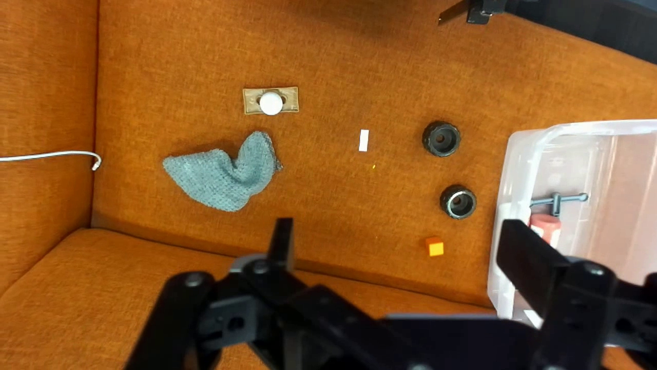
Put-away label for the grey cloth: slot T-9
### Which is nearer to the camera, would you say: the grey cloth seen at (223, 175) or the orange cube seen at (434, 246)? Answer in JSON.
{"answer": "grey cloth"}

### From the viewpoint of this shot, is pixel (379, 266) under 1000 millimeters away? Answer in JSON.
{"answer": true}

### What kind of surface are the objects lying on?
orange fabric, like a couch

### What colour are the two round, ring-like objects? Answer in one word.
black

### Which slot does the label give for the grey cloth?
slot T-9

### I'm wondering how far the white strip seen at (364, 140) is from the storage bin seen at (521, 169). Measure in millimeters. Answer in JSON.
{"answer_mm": 266}

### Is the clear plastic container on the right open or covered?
open

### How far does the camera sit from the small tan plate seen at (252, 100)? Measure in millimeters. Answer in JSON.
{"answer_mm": 629}

